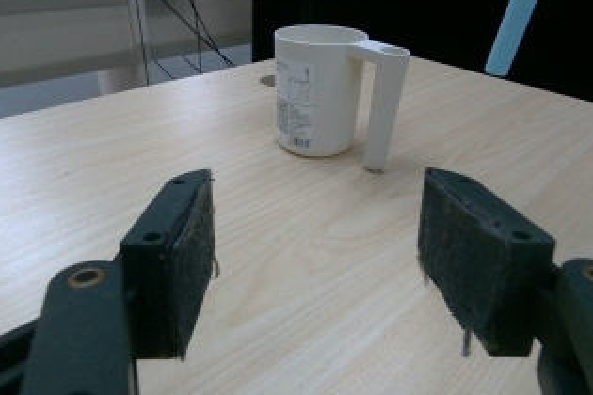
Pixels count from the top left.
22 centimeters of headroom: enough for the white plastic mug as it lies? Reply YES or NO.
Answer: YES.
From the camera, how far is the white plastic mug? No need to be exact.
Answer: Approx. 31 centimeters.
